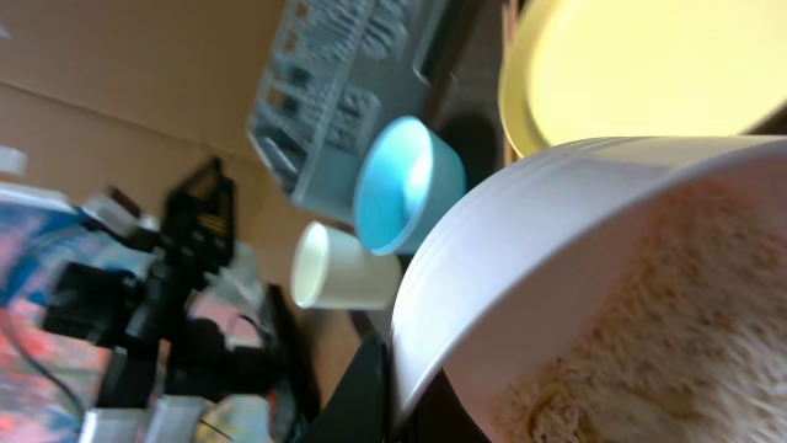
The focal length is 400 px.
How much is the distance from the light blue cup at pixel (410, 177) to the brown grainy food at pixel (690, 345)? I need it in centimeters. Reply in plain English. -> ~29.3 centimetres
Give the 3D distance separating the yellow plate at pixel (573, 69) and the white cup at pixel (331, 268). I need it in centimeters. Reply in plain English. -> Looks like 22.9 centimetres.
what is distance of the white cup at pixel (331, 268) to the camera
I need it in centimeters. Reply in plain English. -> Its depth is about 32.9 centimetres.
